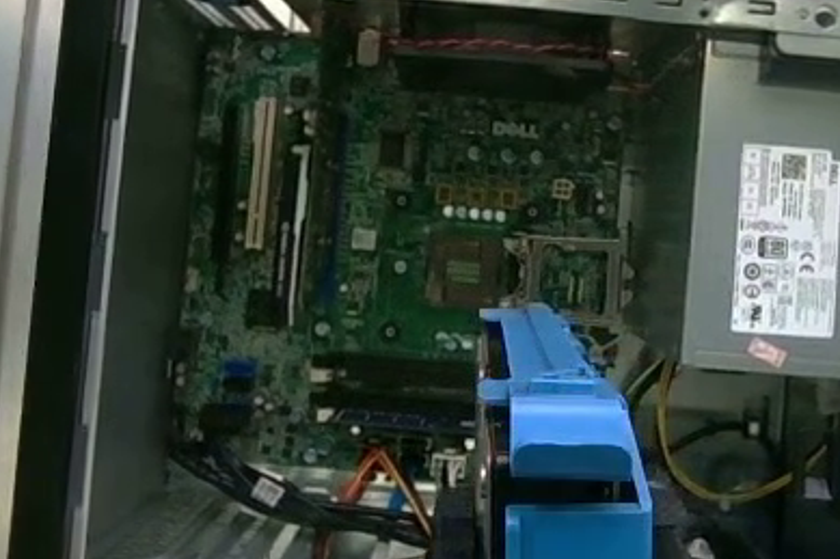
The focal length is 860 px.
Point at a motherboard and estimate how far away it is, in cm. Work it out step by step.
Position in the image: (374, 208)
Opposite edges: (190, 236), (622, 284)
Size in pixels = sqrt((622 - 190)^2 + (284 - 236)^2) = 435 px
Physical size ≈ 24.6 cm
Distance = focal length * physical size / size in pixels = 860 * 24.6 / 435 = 48.6 cm
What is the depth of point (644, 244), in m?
0.450
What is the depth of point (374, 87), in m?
0.495
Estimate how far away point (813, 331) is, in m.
0.351
